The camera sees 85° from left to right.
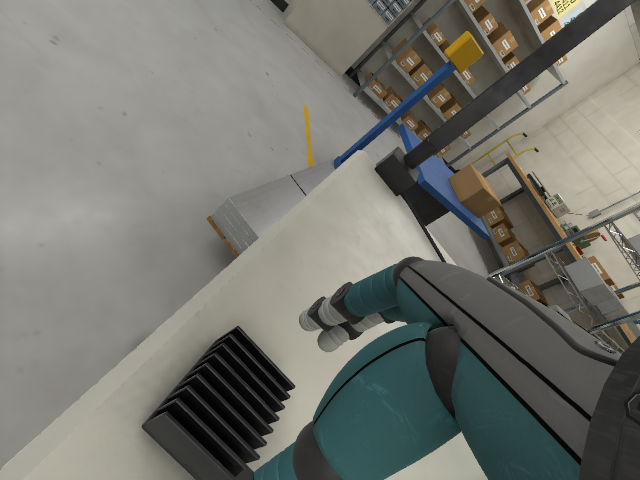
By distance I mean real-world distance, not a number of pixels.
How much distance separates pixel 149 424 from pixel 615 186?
536.4 cm

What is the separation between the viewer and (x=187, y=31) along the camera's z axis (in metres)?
2.130

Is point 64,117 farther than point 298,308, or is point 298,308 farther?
point 64,117

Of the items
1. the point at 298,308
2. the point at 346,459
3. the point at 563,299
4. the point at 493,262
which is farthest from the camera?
the point at 493,262

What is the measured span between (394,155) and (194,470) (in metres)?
0.492

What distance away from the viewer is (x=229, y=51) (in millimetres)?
2389

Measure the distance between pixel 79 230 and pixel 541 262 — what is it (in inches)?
190.31

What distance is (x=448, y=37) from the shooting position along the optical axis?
4079 millimetres

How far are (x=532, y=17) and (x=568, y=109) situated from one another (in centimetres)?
188.4

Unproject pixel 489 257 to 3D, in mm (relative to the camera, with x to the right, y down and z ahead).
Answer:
(2238, 231, 4639)

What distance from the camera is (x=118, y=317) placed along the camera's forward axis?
1013 mm

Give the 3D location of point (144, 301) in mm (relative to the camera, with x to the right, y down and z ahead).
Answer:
(-545, 191, 1090)

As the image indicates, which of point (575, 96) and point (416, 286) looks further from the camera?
point (575, 96)

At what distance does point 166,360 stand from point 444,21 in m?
4.758

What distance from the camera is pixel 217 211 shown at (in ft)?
4.182

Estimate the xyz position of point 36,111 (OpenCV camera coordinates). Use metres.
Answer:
(-0.939, -0.426, 1.164)

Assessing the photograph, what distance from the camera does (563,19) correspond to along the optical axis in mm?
3998

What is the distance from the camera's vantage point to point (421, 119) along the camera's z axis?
16.045 ft

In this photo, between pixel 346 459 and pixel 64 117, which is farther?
pixel 64 117

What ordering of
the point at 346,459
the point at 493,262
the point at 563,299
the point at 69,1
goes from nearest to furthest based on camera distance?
the point at 346,459
the point at 69,1
the point at 563,299
the point at 493,262

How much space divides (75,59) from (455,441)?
178.0 cm

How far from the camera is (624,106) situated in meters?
4.403

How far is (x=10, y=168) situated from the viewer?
1.015 metres
